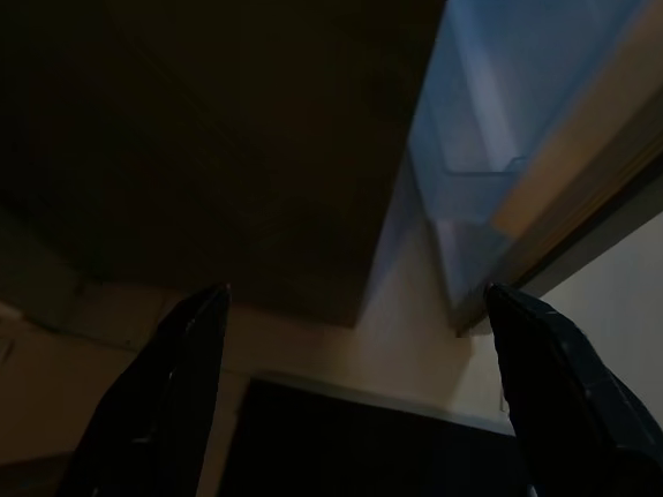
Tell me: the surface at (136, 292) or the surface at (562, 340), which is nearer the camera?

the surface at (562, 340)

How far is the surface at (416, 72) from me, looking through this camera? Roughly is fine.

239 mm

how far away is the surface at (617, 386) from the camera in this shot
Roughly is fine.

73 mm

